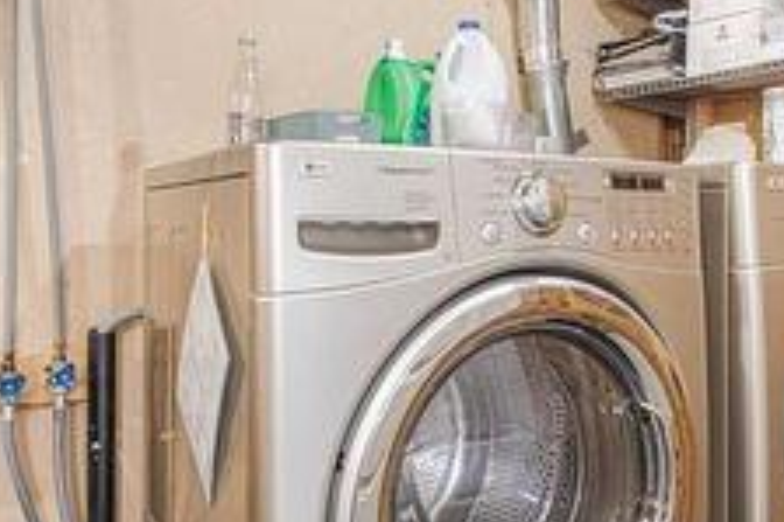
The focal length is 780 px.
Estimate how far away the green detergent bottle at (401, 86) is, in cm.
126.5
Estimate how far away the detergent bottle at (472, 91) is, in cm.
124.3
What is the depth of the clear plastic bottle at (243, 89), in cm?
151.5
